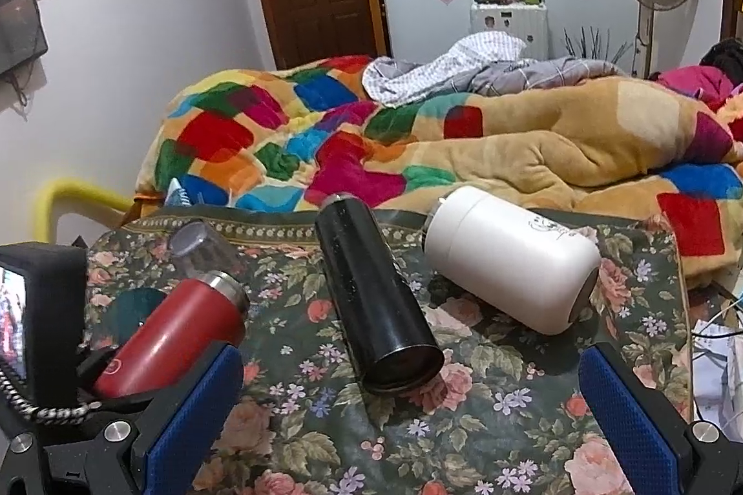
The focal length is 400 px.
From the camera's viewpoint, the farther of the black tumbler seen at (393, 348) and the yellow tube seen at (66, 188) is the yellow tube.
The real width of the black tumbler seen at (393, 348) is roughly 0.06 m.
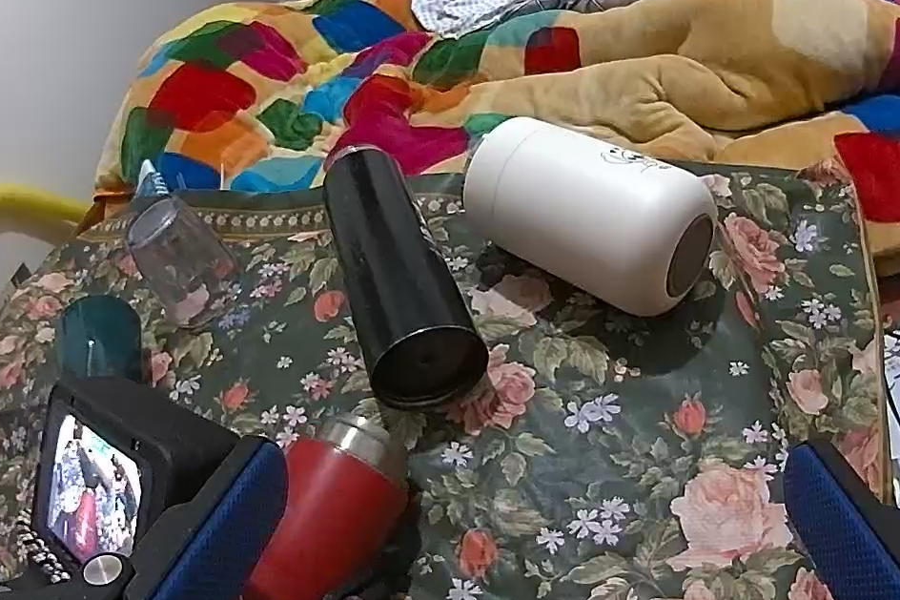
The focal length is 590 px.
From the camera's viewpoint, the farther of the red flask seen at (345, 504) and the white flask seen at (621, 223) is the white flask.
